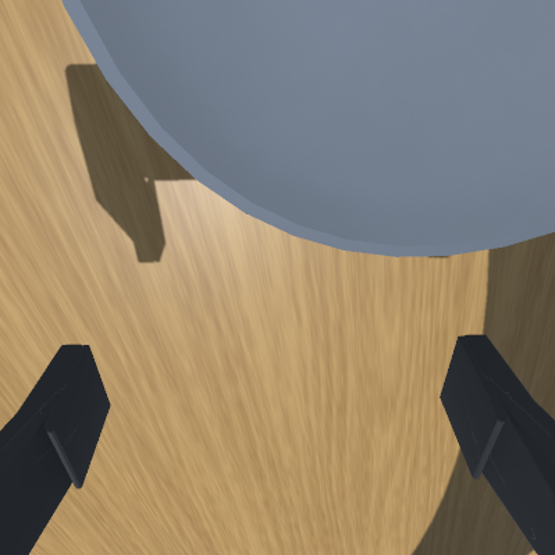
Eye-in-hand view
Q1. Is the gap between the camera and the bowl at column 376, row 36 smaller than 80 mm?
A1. No

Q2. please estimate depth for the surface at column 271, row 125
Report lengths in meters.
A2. 0.103 m, roughly.

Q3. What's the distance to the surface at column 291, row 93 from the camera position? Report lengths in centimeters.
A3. Estimated at 10.4 cm.

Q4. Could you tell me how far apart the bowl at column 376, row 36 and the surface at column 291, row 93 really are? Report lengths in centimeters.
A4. 2.5 cm

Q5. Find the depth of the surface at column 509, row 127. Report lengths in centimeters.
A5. Around 10.7 cm.

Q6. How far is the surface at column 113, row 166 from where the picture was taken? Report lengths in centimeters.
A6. 12.6 cm or so.

